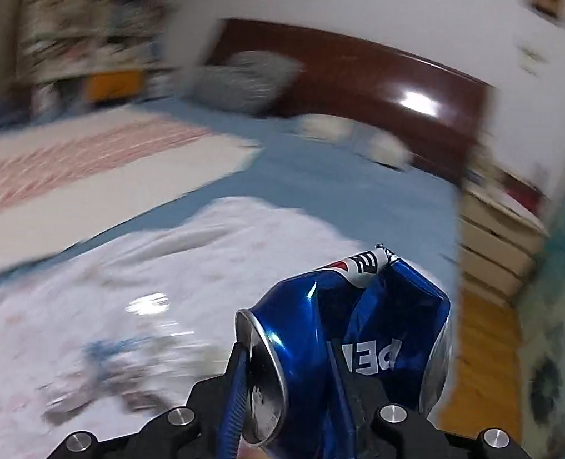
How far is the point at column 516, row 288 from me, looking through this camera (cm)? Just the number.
150.3
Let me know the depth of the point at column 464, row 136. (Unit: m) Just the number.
1.600
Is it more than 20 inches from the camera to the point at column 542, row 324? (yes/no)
Yes.
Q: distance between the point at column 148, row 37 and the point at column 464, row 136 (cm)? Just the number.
232.5
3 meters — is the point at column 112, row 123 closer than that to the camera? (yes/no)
Yes.
